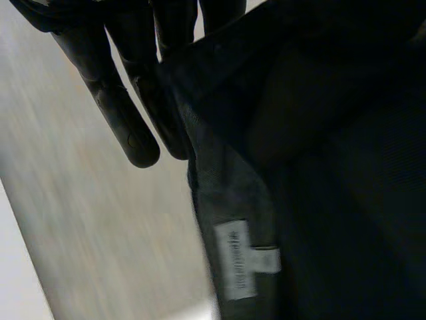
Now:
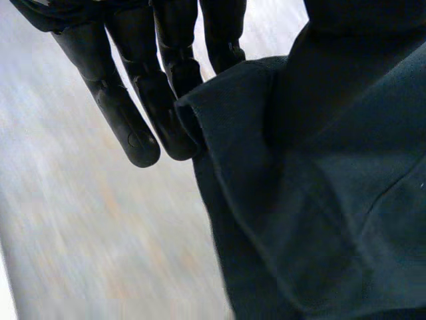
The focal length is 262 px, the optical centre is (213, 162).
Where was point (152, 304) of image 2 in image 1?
[112, 174]
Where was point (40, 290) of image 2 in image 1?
[14, 153]
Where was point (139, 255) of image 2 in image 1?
[102, 133]
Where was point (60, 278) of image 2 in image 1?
[31, 145]
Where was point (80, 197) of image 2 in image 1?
[48, 75]
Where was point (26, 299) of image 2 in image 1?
[2, 158]
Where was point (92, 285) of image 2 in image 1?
[60, 153]
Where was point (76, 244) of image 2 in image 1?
[45, 118]
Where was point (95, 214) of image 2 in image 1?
[62, 93]
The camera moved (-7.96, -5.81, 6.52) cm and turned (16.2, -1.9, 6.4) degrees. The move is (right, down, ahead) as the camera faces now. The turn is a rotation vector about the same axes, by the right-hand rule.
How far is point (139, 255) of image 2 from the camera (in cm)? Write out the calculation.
Match in image 1: (102, 133)
Lens distortion: small
With the camera's turn undone = (102, 133) rotated by (-16.2, 1.9, -6.4) degrees = (112, 220)
Parallax in y = 220 − 255 = -35 px
Pixels from centre = 220 − 162 = 58 px
Depth = (focal length × move down − pixels from centre × move ahead) / parallax = (262 × (-5.81) − 58 × 6.52) / (-35) = (-1522.22 − 378.16) / (-35) = -1900.38 / (-35) = 54.3 cm
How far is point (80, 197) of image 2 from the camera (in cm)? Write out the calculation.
Match in image 1: (48, 75)
Lens distortion: small
With the camera's turn undone = (48, 75) rotated by (-16.2, 1.9, -6.4) degrees = (62, 170)
Parallax in y = 170 − 197 = -27 px
Pixels from centre = 170 − 162 = 8 px
Depth = (focal length × move down − pixels from centre × move ahead) / parallax = (262 × (-5.81) − 8 × 6.52) / (-27) = (-1522.22 − 52.16) / (-27) = -1574.38 / (-27) = 58.3 cm
